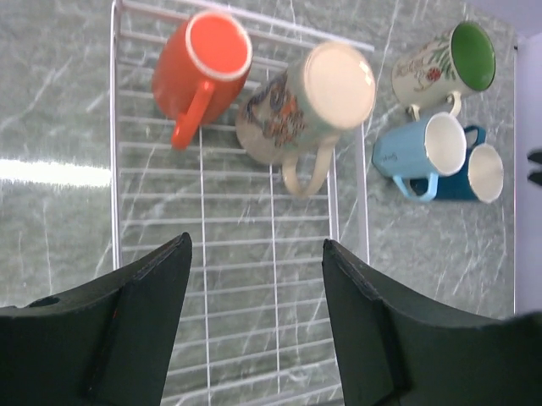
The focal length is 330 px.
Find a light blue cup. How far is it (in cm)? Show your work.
Position in the image: (426, 148)
Endpoints: (394, 181), (453, 117)
Span in pixels = sqrt((453 - 394)^2 + (181 - 117)^2) = 87 px
Real span: about 11.6 cm
Distance from the camera = focal length * real span / span in pixels = 330 * 11.6 / 87 = 44.0 cm
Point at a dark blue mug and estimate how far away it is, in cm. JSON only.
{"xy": [477, 182], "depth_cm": 47.3}
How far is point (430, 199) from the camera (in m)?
0.44
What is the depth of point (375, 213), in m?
0.52
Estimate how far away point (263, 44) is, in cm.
45.0
